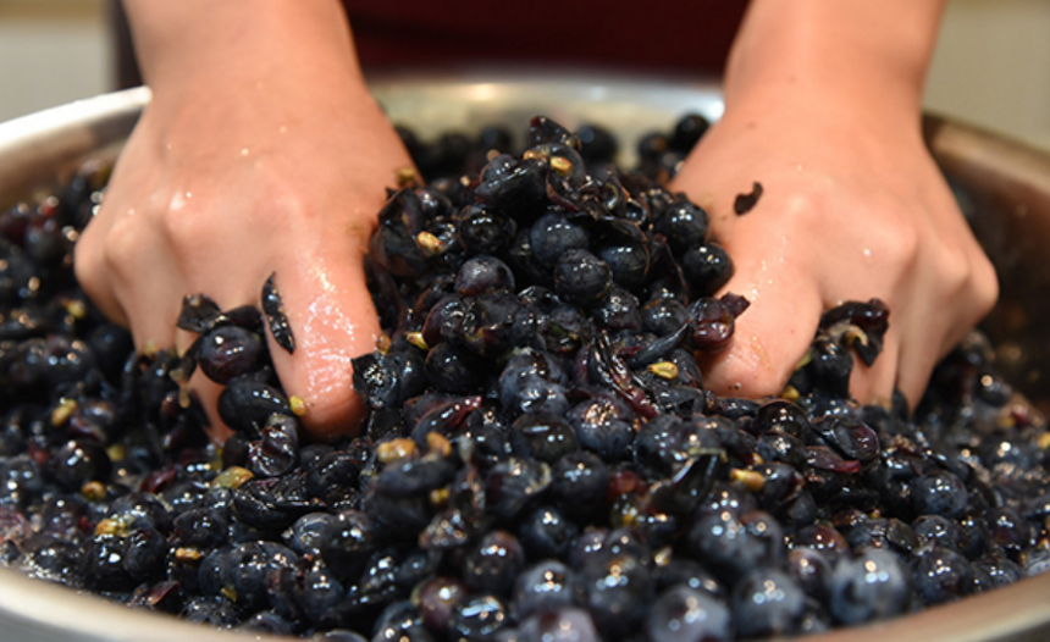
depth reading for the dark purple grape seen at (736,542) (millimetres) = 264
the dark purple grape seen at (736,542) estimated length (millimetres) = 19
